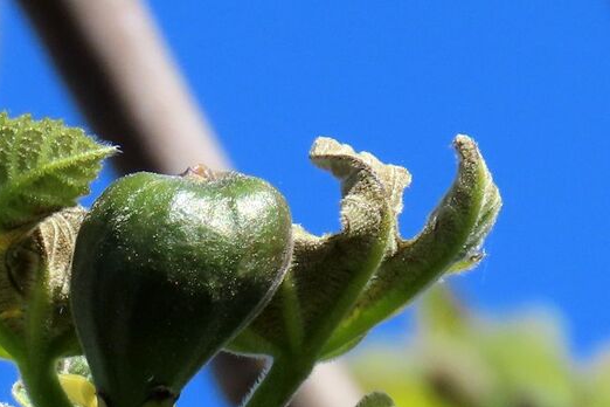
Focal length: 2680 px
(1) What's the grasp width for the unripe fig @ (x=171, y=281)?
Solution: From the image, the width of the unripe fig @ (x=171, y=281) is estimated at 29 mm.
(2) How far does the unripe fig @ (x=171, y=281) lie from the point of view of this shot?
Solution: Relative to the camera, the unripe fig @ (x=171, y=281) sits at a depth of 300 mm.
